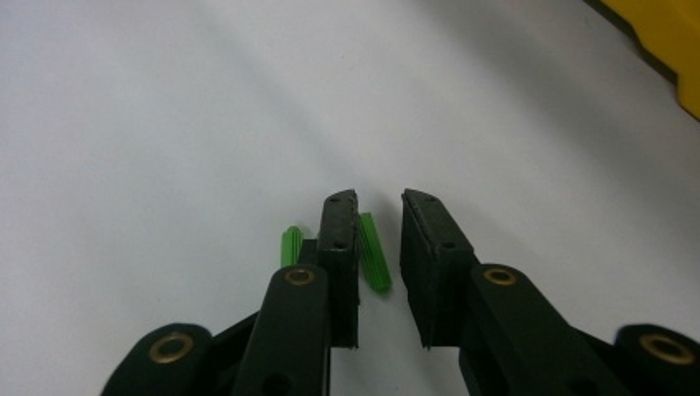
camera depth of the spot at 509,263 (centimetres): 11.4
depth separation the spot at 606,279 to the spot at 164,78 (centimetres): 2.4
depth offset the spot at 278,33 relative to the spot at 639,213 (centimetres): 2.3
the spot at 365,315 distance from viewpoint (centimetres): 11.0
the spot at 464,185 distance from lens (centimetres): 12.2
